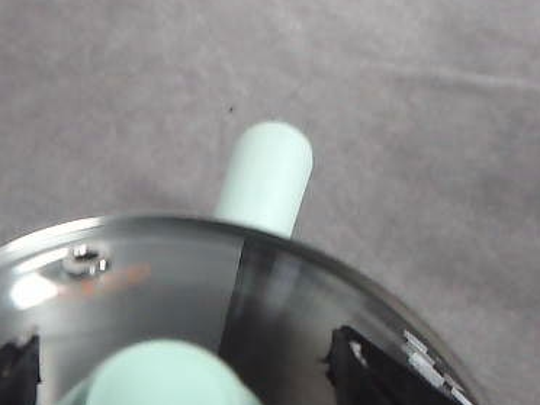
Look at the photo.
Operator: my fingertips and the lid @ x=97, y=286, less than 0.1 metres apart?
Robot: yes
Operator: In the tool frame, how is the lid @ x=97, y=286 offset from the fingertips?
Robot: 0.026 metres left, 0.022 metres down, 0.065 metres forward
